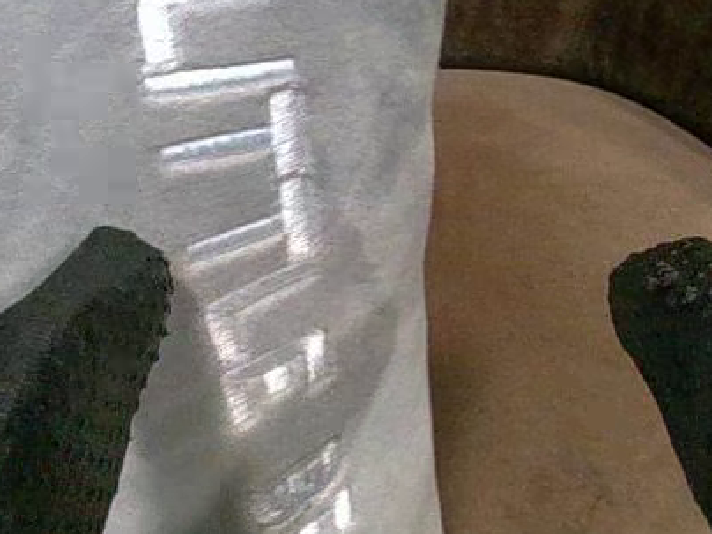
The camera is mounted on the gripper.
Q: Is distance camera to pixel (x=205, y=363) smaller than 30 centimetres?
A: Yes
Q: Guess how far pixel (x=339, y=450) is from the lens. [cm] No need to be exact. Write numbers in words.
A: Seventeen centimetres
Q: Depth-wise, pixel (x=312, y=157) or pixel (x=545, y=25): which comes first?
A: Pixel (x=312, y=157)
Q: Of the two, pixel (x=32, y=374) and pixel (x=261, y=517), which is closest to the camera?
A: Pixel (x=32, y=374)
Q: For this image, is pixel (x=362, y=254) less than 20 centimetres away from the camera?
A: Yes
